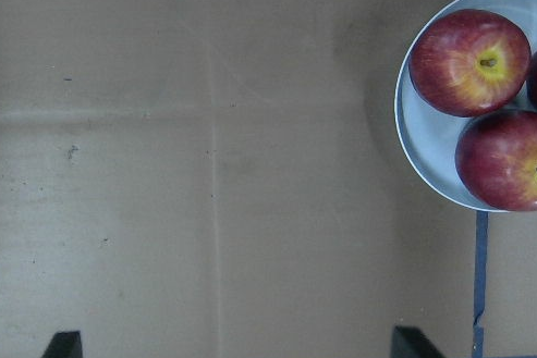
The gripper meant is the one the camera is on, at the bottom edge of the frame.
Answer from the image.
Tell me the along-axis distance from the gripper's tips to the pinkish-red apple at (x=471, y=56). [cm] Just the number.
20.5

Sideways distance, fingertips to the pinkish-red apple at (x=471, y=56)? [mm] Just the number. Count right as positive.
178

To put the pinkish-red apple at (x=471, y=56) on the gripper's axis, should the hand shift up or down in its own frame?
up

